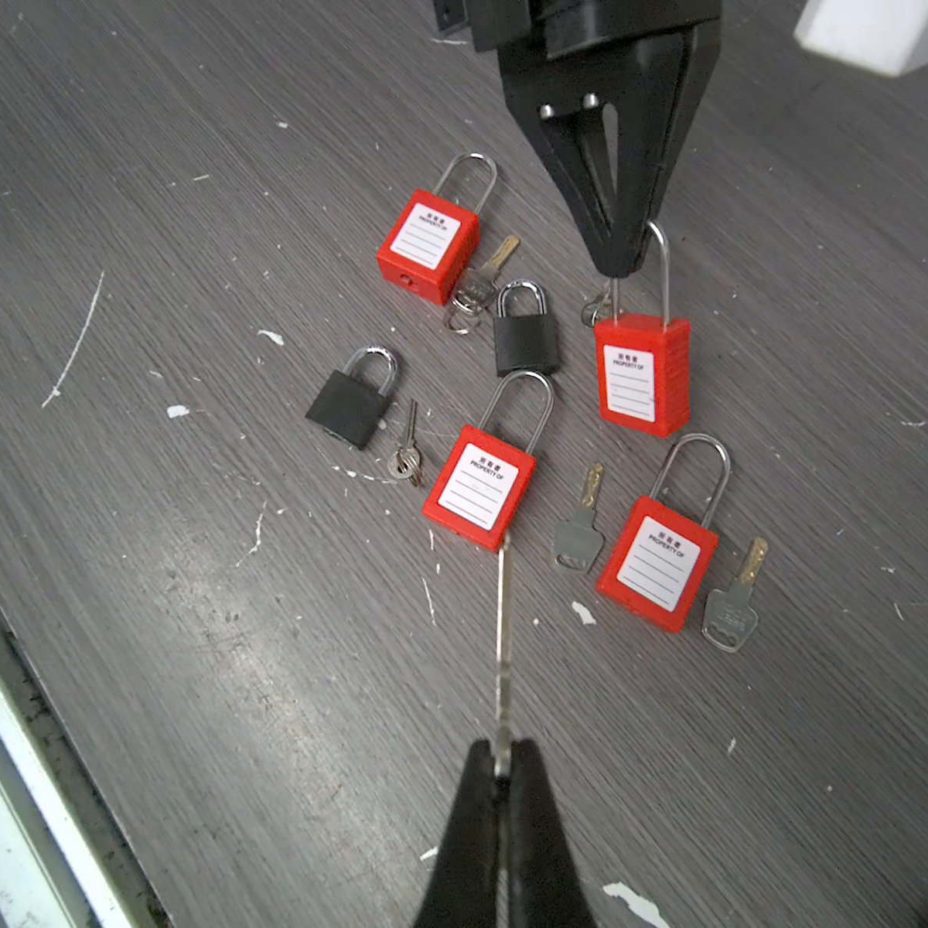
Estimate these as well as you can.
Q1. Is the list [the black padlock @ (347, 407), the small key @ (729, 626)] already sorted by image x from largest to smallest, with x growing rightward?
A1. no

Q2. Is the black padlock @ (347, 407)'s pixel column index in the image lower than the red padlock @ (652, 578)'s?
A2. yes

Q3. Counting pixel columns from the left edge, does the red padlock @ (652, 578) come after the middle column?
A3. yes

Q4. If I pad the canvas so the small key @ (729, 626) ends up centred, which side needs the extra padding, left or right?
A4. right

